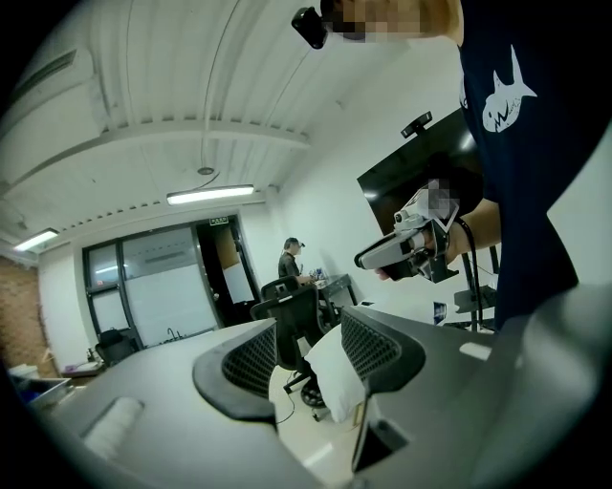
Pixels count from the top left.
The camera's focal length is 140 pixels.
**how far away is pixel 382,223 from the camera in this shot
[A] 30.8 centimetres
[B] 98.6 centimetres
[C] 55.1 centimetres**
[B] 98.6 centimetres

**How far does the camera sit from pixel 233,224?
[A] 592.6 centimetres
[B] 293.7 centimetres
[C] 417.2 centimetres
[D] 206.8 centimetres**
[B] 293.7 centimetres

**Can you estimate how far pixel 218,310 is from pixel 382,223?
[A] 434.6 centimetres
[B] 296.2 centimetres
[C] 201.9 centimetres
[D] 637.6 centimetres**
[B] 296.2 centimetres

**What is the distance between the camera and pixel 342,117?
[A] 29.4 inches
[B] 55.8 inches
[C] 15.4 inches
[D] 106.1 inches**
[B] 55.8 inches

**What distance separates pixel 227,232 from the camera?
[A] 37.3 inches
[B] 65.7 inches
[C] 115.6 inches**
[C] 115.6 inches

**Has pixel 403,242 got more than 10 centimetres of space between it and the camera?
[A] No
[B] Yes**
[B] Yes

